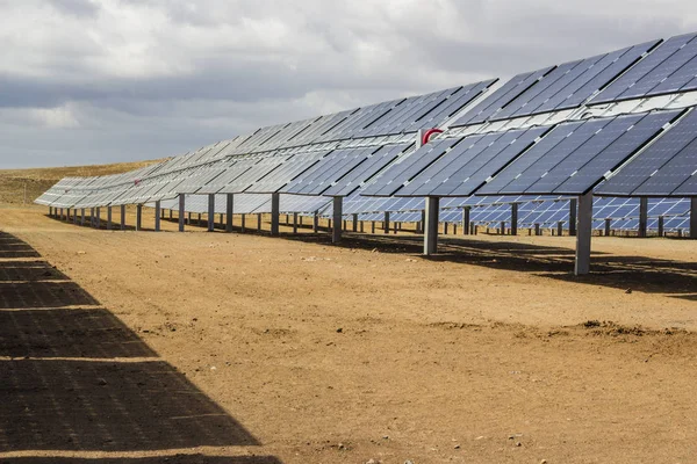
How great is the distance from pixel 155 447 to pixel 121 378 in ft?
9.83

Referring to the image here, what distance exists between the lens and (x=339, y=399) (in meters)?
9.80

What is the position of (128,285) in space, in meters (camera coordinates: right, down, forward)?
(-5.07, 1.24, 20.14)

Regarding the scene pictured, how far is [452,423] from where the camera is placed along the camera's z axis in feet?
29.0

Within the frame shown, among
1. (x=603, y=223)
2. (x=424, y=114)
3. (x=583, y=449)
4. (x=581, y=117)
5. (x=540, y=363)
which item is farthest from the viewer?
(x=603, y=223)

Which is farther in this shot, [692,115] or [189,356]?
[692,115]

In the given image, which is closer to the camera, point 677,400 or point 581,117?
point 677,400

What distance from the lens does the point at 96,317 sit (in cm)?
1530

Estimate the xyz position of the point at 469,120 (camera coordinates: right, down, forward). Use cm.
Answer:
(497, -459, 3581)

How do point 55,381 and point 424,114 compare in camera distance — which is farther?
point 424,114

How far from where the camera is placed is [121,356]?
1192 cm

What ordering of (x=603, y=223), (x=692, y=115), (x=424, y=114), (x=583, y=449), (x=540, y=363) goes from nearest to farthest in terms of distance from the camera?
1. (x=583, y=449)
2. (x=540, y=363)
3. (x=692, y=115)
4. (x=424, y=114)
5. (x=603, y=223)

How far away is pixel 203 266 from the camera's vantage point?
25.3 m

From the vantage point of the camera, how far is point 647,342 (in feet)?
43.6

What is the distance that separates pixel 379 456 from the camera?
7.66m

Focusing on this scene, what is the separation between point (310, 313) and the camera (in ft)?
53.7

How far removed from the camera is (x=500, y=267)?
26.3 metres

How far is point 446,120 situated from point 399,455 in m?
31.6

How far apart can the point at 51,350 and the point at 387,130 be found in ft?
105

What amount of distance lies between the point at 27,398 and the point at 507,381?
18.4 ft

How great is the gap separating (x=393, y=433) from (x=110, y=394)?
10.8 ft

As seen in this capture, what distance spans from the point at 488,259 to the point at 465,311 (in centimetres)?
1299

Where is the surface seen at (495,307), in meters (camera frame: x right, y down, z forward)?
(2.92, 1.51, 17.39)
